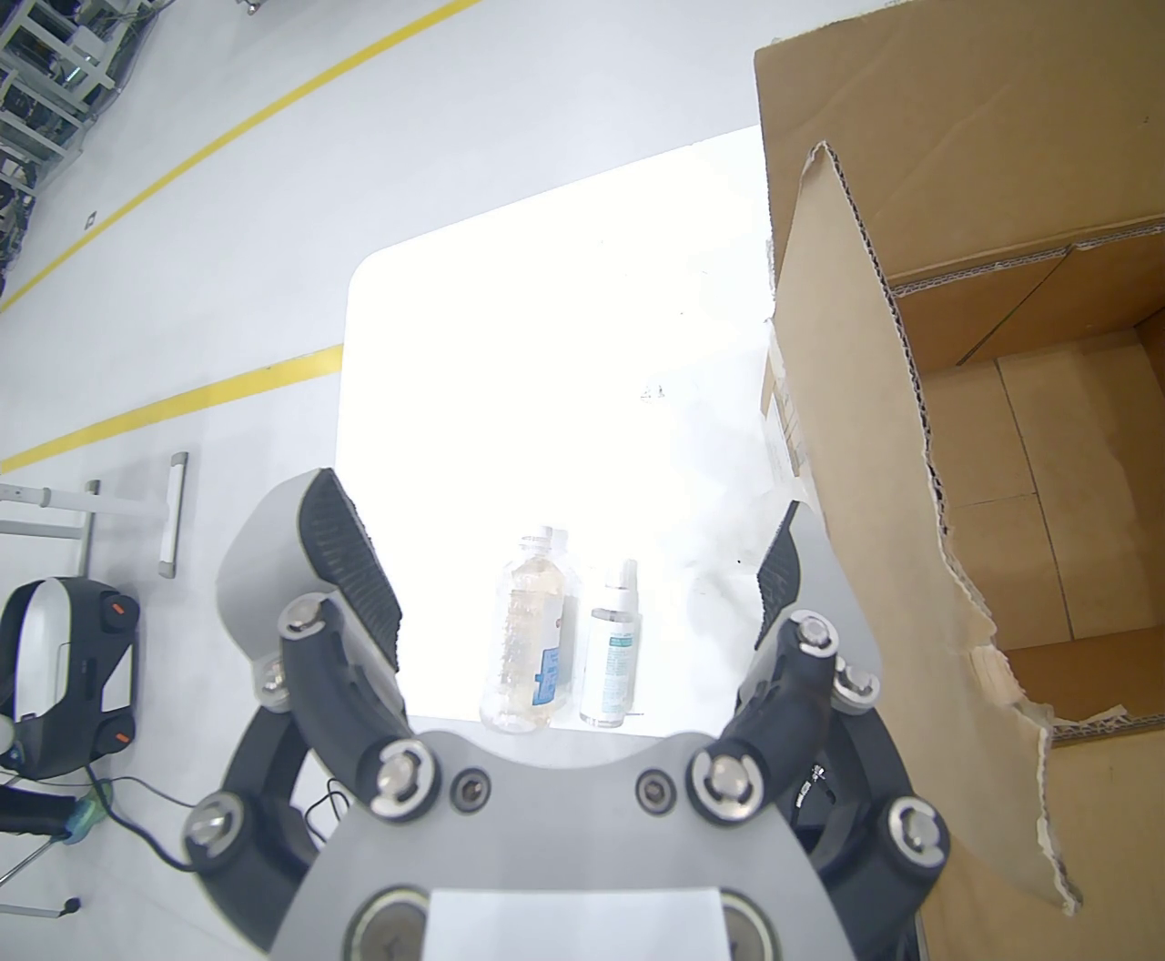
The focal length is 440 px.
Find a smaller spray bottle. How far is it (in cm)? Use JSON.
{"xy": [615, 656], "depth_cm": 36.8}
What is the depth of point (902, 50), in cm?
15.8
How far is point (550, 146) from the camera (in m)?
1.201
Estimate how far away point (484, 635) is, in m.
0.443
